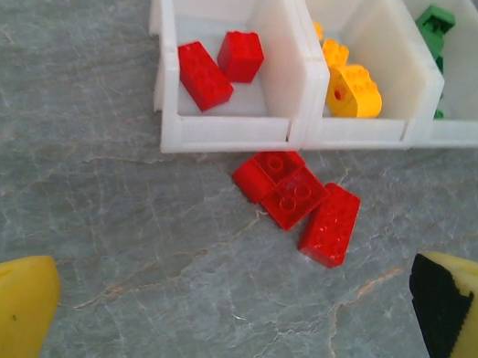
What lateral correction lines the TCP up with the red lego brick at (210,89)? Left 20 mm.
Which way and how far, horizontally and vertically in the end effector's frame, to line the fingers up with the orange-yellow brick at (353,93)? Right 115 mm, down 38 mm.
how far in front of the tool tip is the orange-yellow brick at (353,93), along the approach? 260 mm.
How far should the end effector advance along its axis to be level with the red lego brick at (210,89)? 241 mm.
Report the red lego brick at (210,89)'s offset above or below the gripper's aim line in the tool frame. Down 28 mm.
